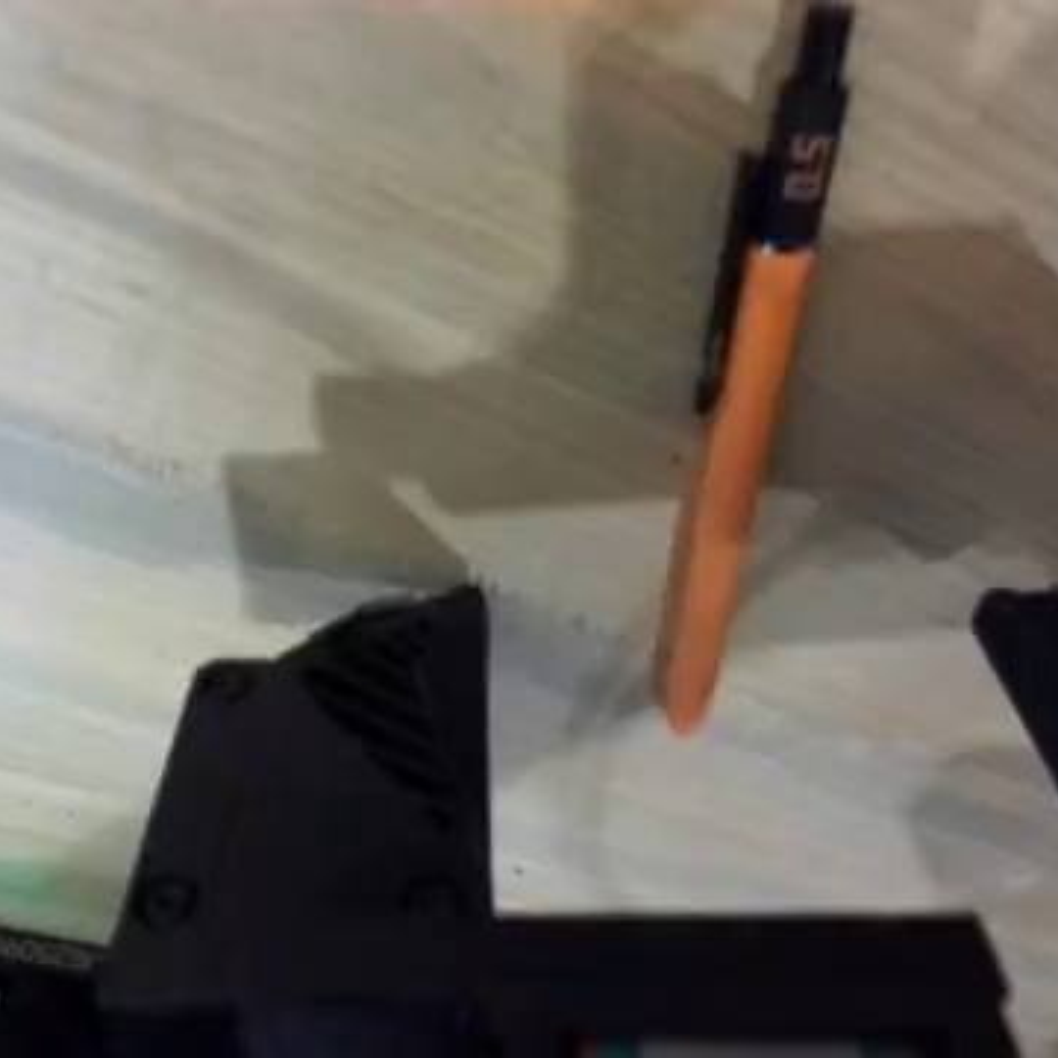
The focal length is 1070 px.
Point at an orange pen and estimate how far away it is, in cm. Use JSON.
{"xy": [780, 195], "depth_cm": 15.7}
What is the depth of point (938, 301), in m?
0.18
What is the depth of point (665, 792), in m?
0.26
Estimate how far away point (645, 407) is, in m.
0.19
